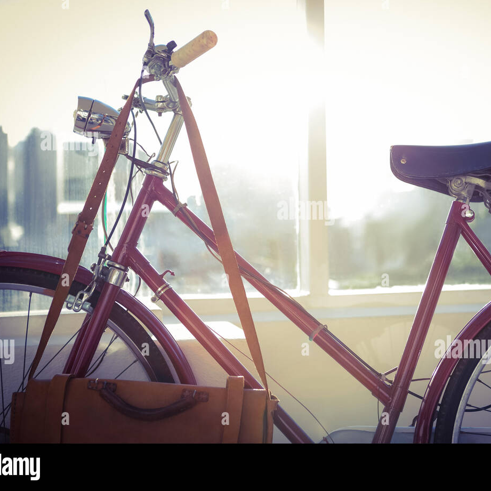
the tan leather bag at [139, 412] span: 13.7 in.
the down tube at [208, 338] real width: 1.0 in.
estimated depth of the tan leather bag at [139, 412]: 25.9 in.
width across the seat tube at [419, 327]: 1.0 in.
